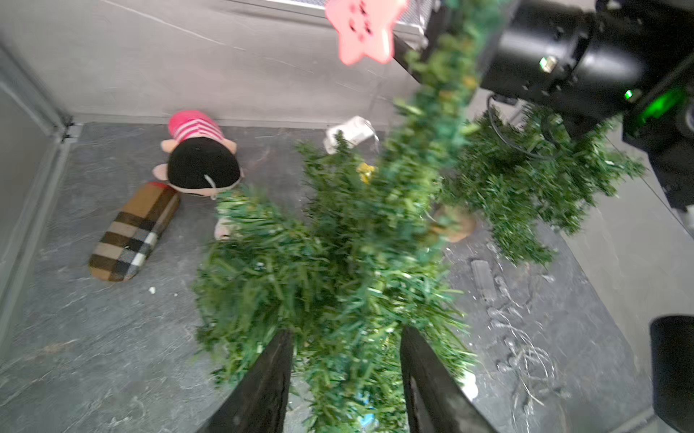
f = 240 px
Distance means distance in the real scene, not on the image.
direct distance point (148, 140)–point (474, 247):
0.74 meters
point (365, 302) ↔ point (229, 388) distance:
0.33 meters
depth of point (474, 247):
0.58 meters
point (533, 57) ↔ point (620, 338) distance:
0.75 meters
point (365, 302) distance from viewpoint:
0.14 meters
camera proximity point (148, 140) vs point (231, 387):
point (231, 387)
